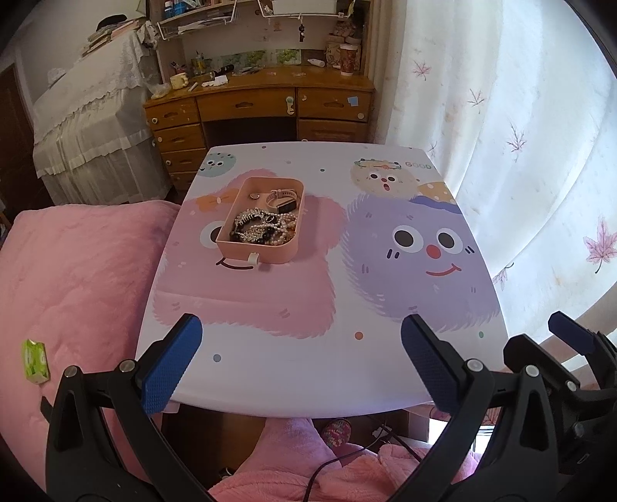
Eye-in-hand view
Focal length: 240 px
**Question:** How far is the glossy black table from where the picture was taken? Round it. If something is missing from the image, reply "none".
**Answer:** none

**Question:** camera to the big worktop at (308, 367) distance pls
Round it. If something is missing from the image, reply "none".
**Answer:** 31 centimeters.

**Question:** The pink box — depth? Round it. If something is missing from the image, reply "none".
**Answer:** 45 centimeters.

